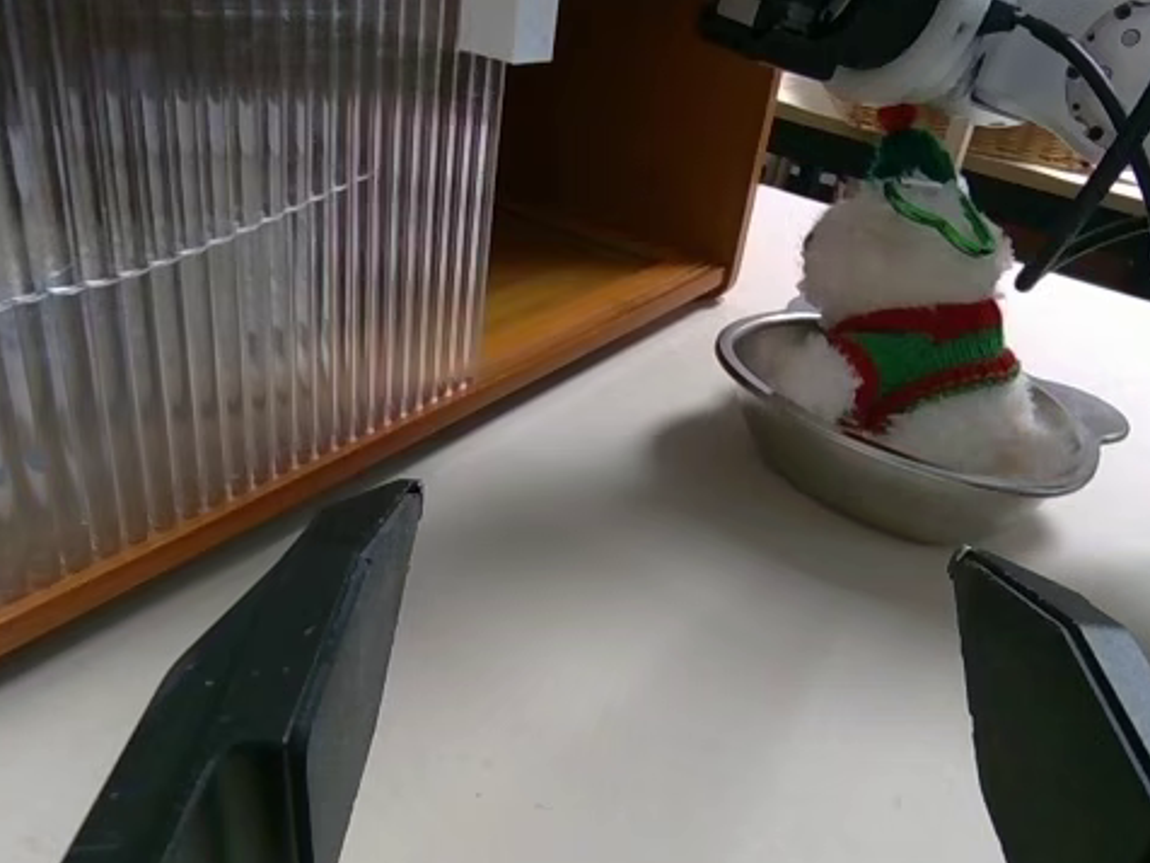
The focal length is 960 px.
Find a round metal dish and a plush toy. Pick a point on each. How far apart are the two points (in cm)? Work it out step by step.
Round metal dish: at (916, 499), depth ≈ 33.0 cm
Plush toy: at (912, 366), depth ≈ 33.3 cm
Gap across the image ≈ 4.6 cm
Depth gap = 33.3 − 33.0 = 0.3 cm
Straight-line distance = √(gap across the image² + depth gap²) = √(4.6² + 0.3²) = 4.6 cm
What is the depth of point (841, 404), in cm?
33.6
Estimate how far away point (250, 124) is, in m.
0.22
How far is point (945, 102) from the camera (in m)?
0.31
